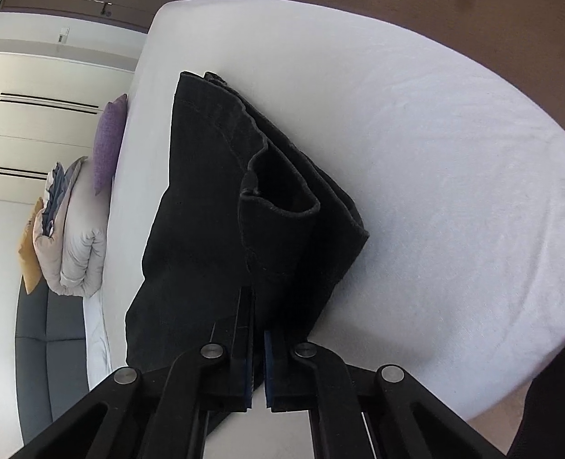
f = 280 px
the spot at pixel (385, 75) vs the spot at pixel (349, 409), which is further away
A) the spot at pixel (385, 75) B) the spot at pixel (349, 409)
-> A) the spot at pixel (385, 75)
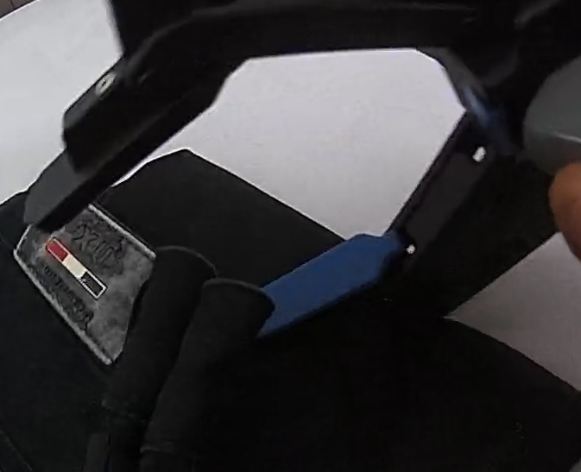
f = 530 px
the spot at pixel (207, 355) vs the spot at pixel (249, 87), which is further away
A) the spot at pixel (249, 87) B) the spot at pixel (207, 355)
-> A) the spot at pixel (249, 87)
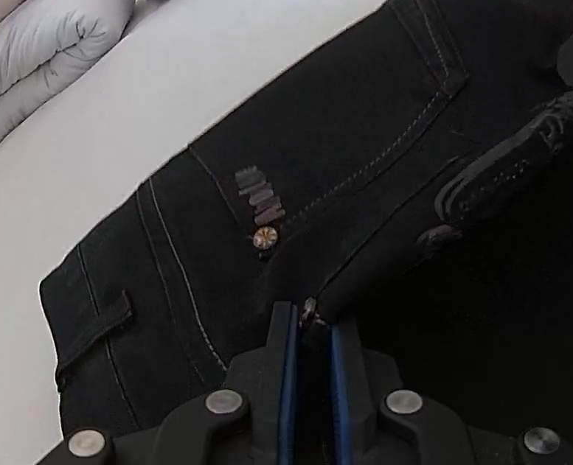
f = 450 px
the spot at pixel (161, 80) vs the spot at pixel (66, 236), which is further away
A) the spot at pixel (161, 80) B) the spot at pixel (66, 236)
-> A) the spot at pixel (161, 80)
